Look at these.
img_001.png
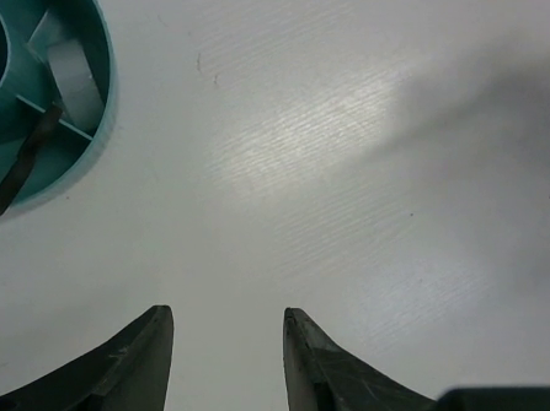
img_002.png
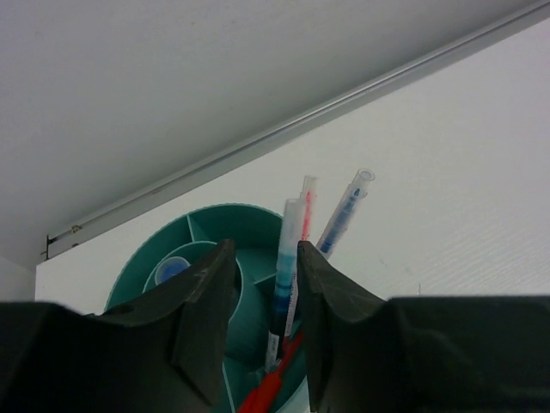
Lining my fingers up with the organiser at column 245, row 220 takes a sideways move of 2 cm left.
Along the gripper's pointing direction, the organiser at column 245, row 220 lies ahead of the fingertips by 7 cm.
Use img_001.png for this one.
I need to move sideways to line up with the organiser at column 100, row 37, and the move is 7 cm left.
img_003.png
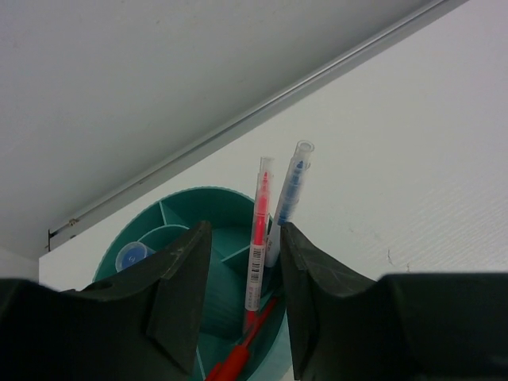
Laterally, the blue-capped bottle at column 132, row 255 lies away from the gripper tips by 5 cm left.
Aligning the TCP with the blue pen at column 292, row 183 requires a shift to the right.
